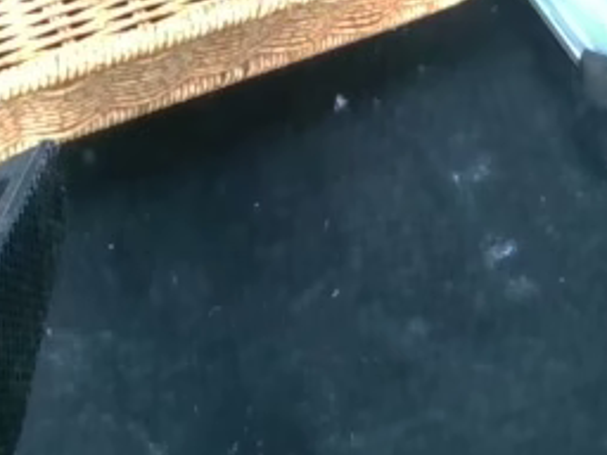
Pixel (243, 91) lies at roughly 30.1 cm from the camera.
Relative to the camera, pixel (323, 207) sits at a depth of 29.9 cm.
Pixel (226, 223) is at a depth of 28.8 cm.
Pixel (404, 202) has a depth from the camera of 30.8 cm.
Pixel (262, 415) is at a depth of 27.8 cm.
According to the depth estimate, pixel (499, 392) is 30.2 cm from the camera.
